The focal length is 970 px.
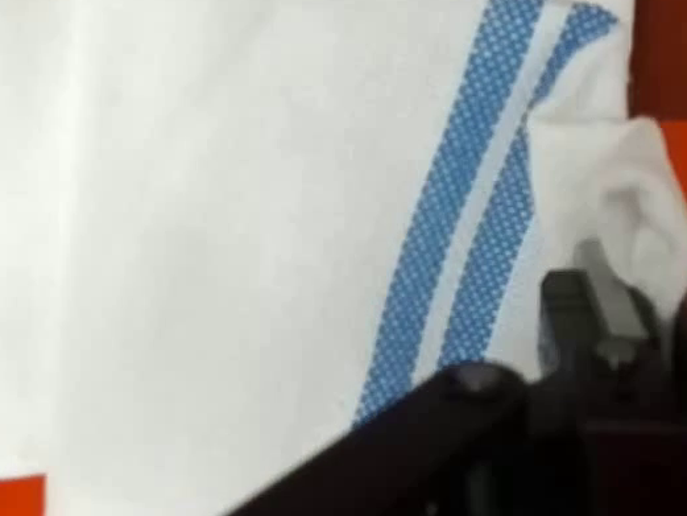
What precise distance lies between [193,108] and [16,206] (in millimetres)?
46

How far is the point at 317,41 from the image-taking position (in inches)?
8.35

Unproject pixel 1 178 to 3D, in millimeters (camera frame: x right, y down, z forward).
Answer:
(-75, -18, 224)

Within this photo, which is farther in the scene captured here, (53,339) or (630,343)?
(53,339)

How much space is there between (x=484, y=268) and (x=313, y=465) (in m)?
0.12

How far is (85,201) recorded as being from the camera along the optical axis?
22.4 centimetres

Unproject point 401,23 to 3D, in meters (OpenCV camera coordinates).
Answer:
(0.013, -0.052, 0.210)

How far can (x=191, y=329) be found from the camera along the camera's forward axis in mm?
231

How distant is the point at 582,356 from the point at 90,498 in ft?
0.50

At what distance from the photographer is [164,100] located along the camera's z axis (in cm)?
21.7

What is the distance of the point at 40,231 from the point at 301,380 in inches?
2.69

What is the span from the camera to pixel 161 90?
0.22 meters

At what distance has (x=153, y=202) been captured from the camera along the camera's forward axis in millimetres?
223

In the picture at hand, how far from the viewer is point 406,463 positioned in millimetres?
107

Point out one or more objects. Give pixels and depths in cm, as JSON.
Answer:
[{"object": "towel", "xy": [239, 151], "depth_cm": 21.9}]

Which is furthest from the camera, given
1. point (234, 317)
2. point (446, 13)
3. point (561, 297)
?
point (234, 317)

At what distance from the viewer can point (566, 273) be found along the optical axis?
0.536ft
